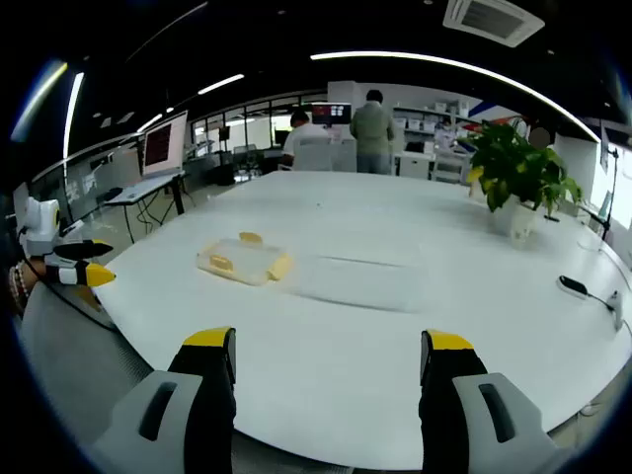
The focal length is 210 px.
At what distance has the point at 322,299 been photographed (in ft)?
0.96

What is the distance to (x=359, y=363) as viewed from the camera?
0.20m

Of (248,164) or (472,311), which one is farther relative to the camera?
(248,164)

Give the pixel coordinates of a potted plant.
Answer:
[517,175]

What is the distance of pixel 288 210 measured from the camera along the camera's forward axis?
24.24 inches

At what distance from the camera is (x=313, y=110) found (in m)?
2.91

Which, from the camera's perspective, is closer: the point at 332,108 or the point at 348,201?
the point at 348,201

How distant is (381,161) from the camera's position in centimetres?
238.5

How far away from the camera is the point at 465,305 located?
0.835 feet

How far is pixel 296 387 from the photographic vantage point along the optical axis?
0.17m

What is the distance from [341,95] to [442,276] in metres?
6.27

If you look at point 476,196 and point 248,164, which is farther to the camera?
point 248,164

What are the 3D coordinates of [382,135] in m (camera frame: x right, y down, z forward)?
(0.710, -1.265, 2.245)

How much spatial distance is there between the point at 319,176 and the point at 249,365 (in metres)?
1.01

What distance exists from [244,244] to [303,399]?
12.83 inches

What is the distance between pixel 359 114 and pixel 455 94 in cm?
423.7

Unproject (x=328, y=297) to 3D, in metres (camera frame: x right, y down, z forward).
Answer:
(0.006, 0.083, 0.295)

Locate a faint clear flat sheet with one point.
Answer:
(359,279)

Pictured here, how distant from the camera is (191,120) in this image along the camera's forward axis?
191.04 inches
